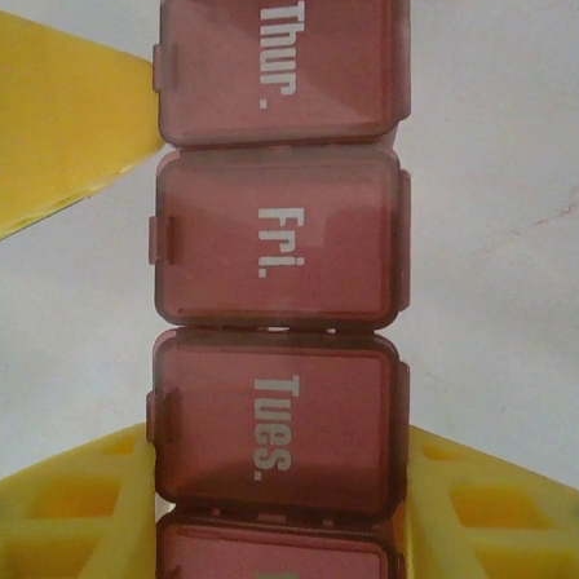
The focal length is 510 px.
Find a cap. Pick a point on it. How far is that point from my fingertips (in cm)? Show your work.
Where the fingertips would meet: pixel (283, 450), depth ≈ 9.4 cm
Cap: pixel (286, 54), depth ≈ 7.5 cm
Forward = object depth − fingertip depth = 7.5 − 9.4 = -1.9 cm
Right of the fingertips ≈ 0.0 cm
Down from the fingertips ≈ -6.5 cm
Distance = √(forward² + right² + down²) = √((-1.9)² + 0.0² + (-6.5)²) = 6.8 cm
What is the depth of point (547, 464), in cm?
16.9
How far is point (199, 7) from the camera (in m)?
0.078
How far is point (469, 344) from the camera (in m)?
0.189
